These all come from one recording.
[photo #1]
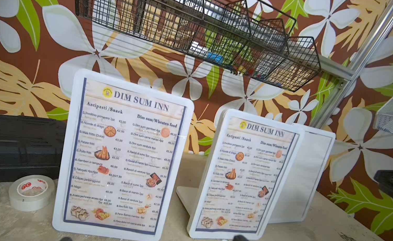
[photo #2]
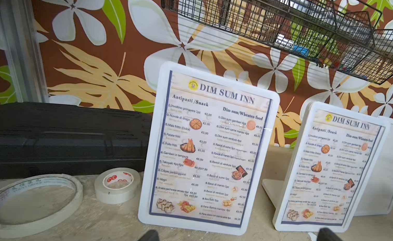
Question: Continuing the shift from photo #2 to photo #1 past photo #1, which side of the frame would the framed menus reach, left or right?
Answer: left

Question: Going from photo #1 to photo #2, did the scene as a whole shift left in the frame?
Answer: no

